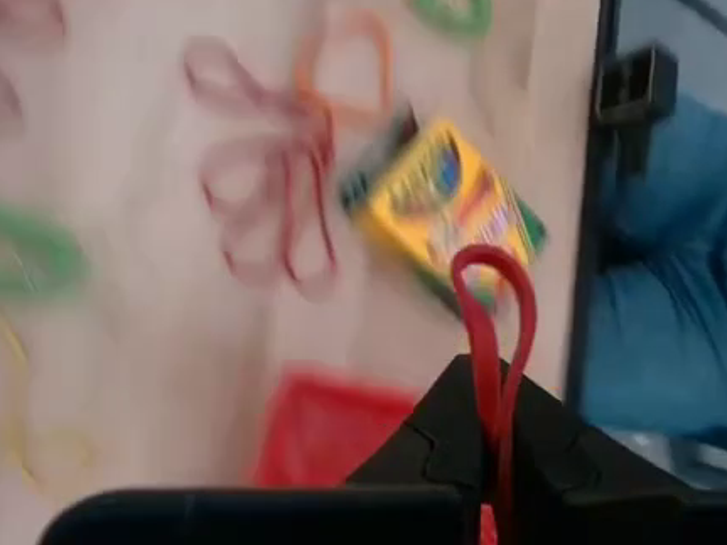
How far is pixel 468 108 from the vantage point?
1.102 ft

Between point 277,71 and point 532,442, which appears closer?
point 532,442

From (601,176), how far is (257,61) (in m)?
0.238

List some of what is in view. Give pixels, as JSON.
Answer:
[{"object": "red rubber band", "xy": [490, 311]}]

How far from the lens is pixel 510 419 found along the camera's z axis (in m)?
0.075

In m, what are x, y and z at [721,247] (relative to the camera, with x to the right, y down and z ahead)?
(0.364, -0.026, 0.515)

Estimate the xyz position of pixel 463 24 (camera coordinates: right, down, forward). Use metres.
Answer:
(0.062, -0.154, 0.339)

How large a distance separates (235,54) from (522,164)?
182 mm

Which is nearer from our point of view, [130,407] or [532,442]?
[532,442]

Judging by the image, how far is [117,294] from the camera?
25.7 centimetres

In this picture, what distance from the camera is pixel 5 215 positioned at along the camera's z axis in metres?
0.243

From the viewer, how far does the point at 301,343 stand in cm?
28.6

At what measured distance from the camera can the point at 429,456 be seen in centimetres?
6.5

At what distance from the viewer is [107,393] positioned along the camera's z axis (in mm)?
253

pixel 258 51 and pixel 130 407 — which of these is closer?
pixel 130 407

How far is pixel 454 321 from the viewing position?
1.051 feet

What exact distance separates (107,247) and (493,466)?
22.4cm

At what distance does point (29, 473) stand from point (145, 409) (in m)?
0.048
